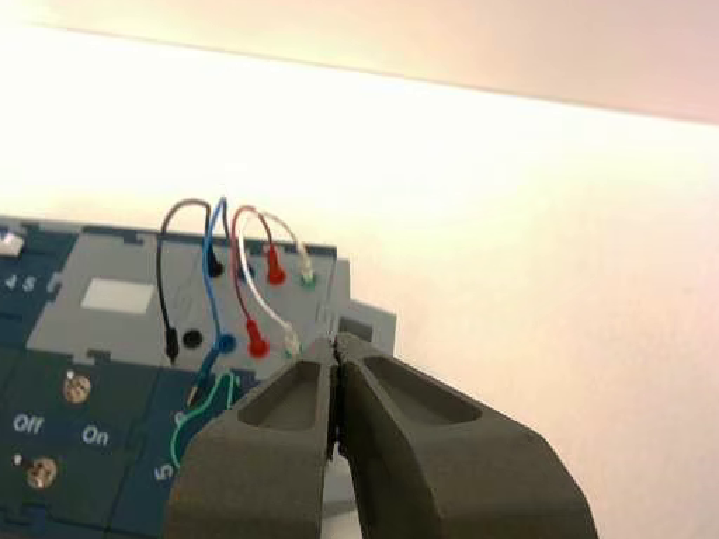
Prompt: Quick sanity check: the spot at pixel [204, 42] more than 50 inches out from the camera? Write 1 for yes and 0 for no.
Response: 0

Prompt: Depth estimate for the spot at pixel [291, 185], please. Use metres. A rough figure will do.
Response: 0.57

